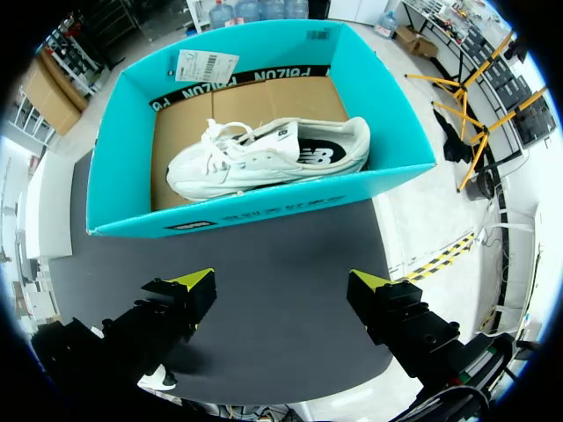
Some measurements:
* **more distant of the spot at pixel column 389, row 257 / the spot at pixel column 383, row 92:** the spot at pixel column 389, row 257
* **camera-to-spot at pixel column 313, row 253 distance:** 27.9 cm
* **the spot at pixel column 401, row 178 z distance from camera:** 17.1 cm
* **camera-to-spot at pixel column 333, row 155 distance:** 24.9 cm
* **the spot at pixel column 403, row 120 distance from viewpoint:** 17.2 cm
